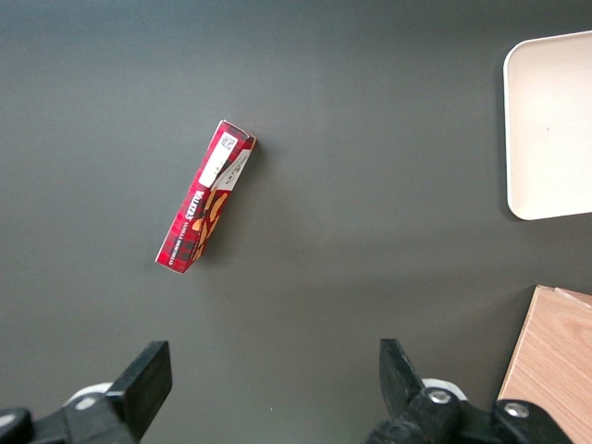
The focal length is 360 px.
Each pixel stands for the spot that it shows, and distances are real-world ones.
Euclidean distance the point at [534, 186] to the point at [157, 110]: 0.594m
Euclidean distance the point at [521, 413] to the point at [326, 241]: 0.488m
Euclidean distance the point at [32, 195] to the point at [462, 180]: 0.676m
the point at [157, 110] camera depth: 0.539m
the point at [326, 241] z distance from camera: 0.577m
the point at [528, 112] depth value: 0.542m
